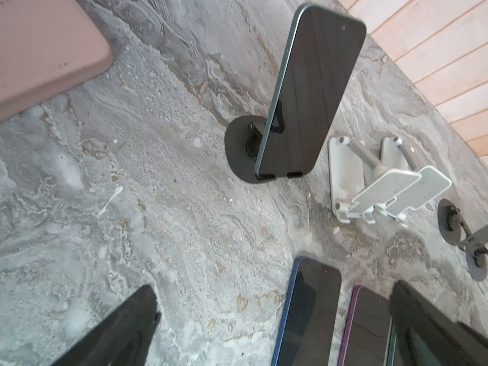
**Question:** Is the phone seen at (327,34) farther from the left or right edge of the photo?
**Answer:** left

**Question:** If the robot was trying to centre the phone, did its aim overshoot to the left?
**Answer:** yes

